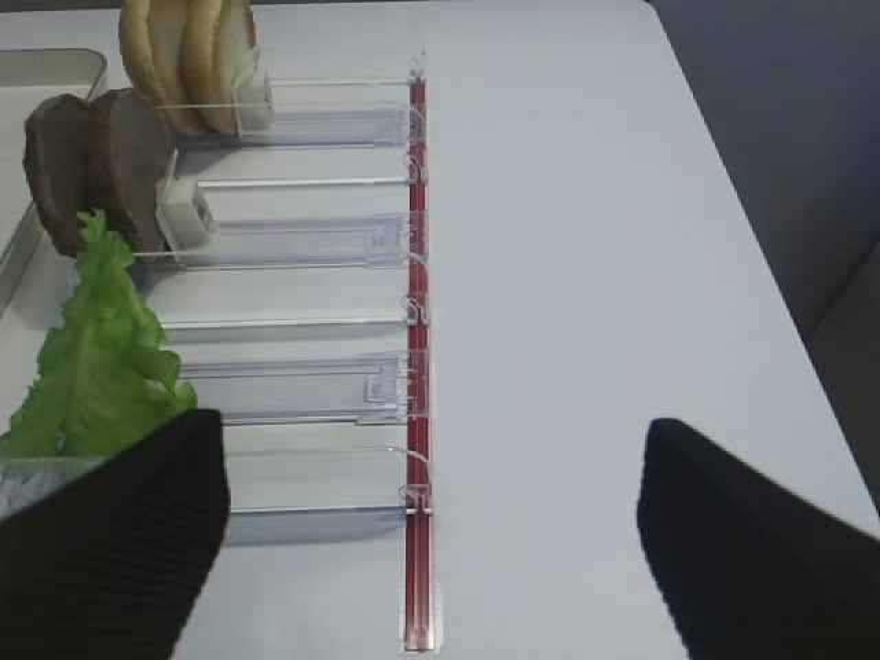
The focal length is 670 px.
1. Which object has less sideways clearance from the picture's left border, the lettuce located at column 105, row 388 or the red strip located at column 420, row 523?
the lettuce
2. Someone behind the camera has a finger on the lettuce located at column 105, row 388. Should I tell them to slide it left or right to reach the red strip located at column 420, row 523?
right
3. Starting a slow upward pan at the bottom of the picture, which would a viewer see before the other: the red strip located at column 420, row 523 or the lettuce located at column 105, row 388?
the red strip
